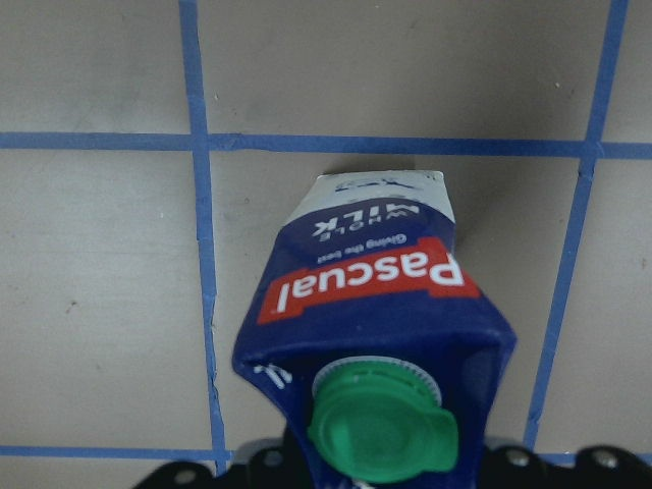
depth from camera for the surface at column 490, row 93 The camera is 278 mm from the surface at column 490, row 93.
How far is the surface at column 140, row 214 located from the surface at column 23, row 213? Somewhere around 74 mm.
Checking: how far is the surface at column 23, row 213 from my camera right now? Its depth is about 301 mm.
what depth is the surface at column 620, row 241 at I'd say 310 mm.
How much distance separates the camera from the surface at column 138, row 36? Estimated at 266 mm.
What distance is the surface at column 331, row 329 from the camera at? Maybe 123 mm.
